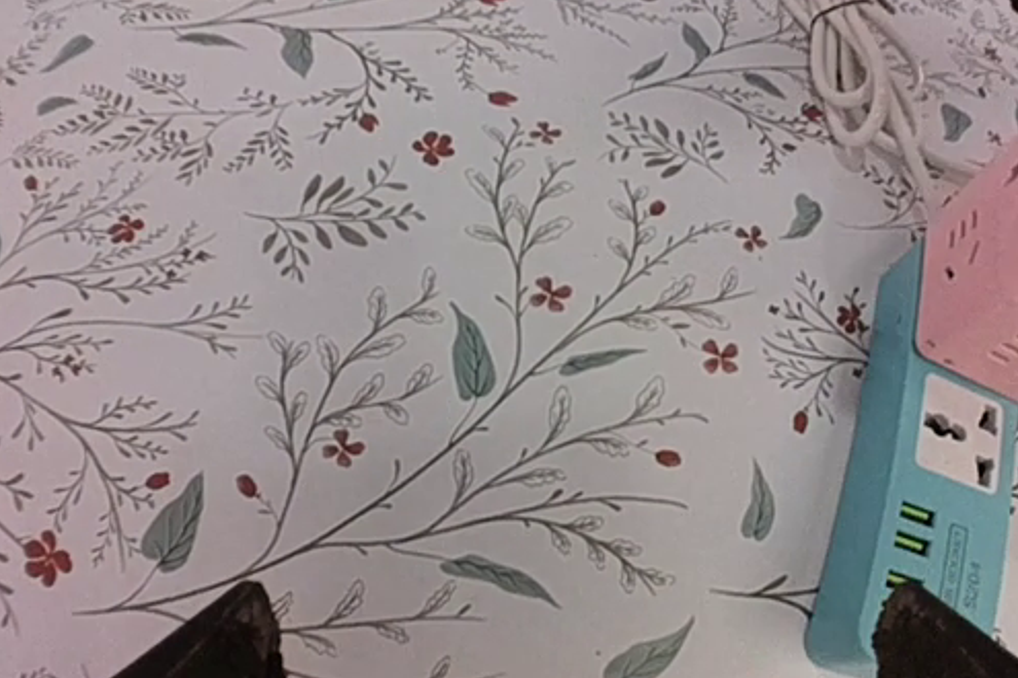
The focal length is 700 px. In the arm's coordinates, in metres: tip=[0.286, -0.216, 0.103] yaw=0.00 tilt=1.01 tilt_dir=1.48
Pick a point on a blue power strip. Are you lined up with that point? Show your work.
Blue power strip: pixel (922, 502)
Going straight down, the gripper lands at: (527, 655)
Gap right in the picture ~ 0.113 m
Gap up in the picture ~ 0.037 m
Picture right, in the arm's axes = (cos(yaw), sin(yaw)) = (cos(0.00), sin(0.00)) = (1.000, 0.000)
Picture up, in the arm's axes = (-sin(yaw), cos(yaw)) = (0.000, 1.000)
Move = gap right * picture right + gap up * picture up = 0.113 * (1.000, 0.000) + 0.037 * (0.000, 1.000) = (0.113, 0.037) m
New position = tip + move = (0.286, -0.216) + (0.113, 0.037) = (0.399, -0.179) m
Length of the move = sqrt(0.113**2 + 0.037**2) = 0.119 m
Lined up (within 0.02 m)? 0.119 >= 0.02, so no
